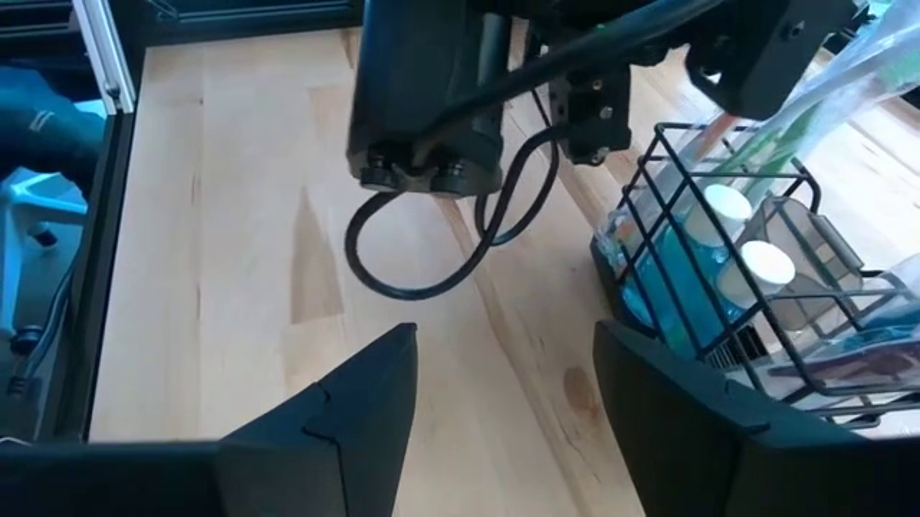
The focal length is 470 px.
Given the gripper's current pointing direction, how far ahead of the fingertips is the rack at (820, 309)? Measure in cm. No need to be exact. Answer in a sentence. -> Counting only the direction the gripper points, the rack at (820, 309) is ahead of the jaw tips by 10 centimeters.
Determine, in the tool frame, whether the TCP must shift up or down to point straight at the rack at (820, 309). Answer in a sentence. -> In the end effector's frame, pointing straight at the rack at (820, 309) requires the gripper to move down.
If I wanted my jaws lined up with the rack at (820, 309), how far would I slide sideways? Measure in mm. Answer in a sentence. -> The side-to-side move that centers the gripper on the rack at (820, 309) is 154 millimeters right.
